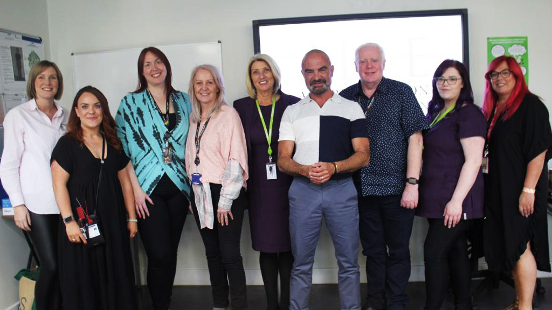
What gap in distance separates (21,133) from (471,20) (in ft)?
10.6

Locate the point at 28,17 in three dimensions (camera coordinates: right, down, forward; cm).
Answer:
(-195, -109, 304)

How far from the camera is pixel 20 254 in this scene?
2.80 m

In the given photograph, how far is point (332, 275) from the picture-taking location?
10.6 ft

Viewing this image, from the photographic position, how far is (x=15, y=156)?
2.26 meters

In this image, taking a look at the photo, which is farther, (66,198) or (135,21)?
(135,21)

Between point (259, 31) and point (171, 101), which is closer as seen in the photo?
point (171, 101)

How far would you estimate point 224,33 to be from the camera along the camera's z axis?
3137 mm

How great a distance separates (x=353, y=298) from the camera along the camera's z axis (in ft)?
7.38

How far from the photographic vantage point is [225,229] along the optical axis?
230 cm

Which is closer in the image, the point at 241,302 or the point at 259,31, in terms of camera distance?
the point at 241,302

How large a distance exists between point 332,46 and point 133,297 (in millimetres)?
2264

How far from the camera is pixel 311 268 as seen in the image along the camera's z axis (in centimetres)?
227

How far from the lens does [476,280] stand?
3135 mm

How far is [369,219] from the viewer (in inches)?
96.3

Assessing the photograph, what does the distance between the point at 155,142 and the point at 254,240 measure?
33.4 inches

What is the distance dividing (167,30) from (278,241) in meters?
1.98

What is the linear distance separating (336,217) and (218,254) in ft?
2.60

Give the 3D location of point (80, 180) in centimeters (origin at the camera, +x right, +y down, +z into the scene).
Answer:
(-107, 14, 211)

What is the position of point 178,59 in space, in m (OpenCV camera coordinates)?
(-0.79, -0.78, 3.14)

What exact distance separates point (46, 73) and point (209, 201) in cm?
127
